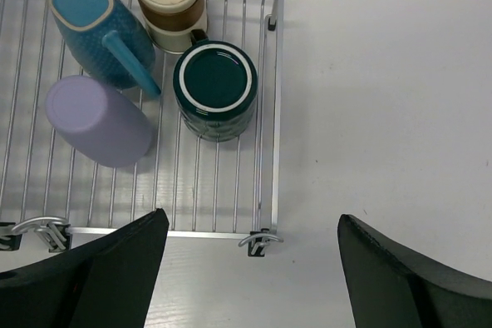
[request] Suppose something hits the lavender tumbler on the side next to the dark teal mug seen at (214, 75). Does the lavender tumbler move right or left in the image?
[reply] left
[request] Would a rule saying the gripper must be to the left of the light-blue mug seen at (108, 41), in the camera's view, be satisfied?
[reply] no
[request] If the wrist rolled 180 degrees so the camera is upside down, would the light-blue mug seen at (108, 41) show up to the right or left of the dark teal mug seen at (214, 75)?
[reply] right
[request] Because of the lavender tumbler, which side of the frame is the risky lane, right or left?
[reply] left
